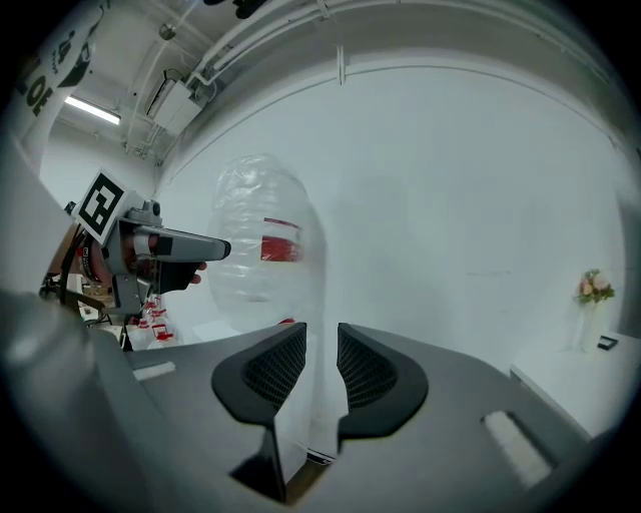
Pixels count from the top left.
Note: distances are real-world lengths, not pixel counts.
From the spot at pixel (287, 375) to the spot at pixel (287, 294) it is 283 mm.
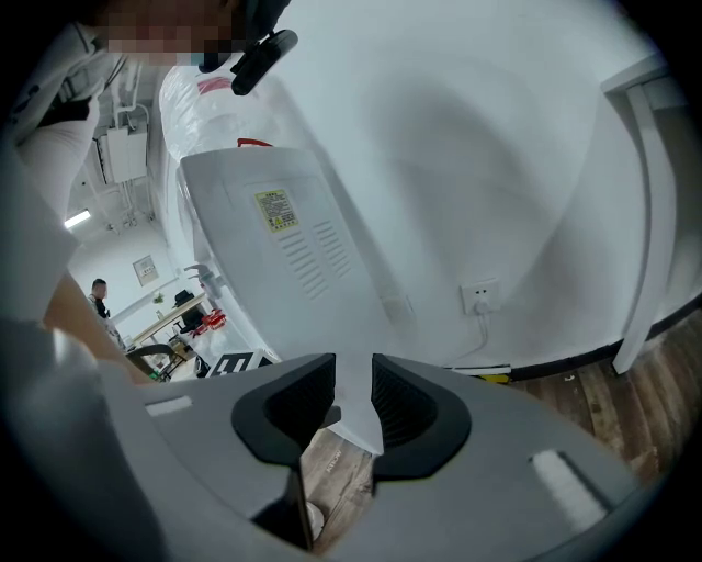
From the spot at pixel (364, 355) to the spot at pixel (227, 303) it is 357 mm.
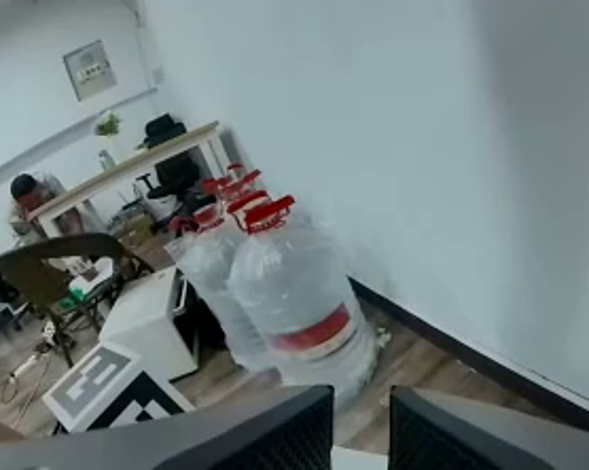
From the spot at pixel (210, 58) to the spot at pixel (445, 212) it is 1271 mm.
